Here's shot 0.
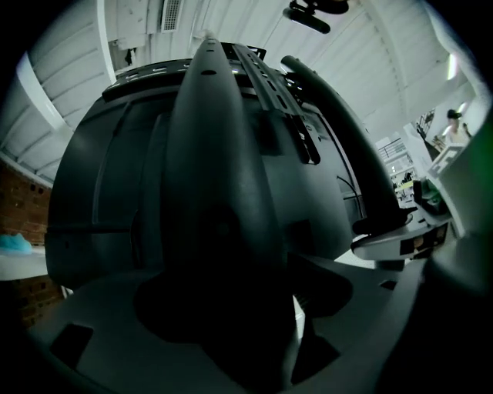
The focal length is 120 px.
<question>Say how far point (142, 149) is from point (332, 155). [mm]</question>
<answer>About 433 mm</answer>
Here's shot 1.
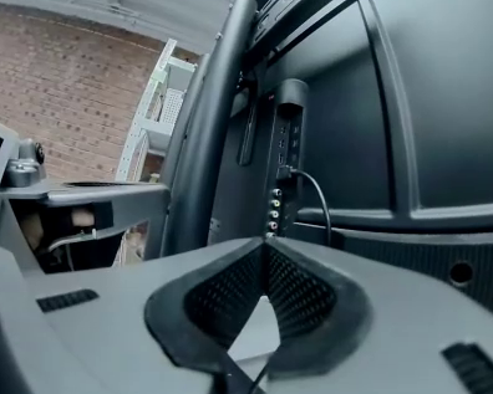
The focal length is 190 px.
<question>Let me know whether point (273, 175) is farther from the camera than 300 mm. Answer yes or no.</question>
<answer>No</answer>
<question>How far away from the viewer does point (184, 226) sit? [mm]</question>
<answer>About 213 mm</answer>
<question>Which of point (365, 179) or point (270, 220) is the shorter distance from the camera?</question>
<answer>Point (365, 179)</answer>
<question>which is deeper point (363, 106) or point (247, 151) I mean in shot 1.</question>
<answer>Point (247, 151)</answer>
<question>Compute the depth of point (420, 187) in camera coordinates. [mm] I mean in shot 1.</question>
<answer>About 114 mm</answer>
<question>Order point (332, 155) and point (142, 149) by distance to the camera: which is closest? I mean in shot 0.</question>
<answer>Point (142, 149)</answer>
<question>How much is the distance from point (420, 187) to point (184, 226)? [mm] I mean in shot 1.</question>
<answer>About 229 mm</answer>
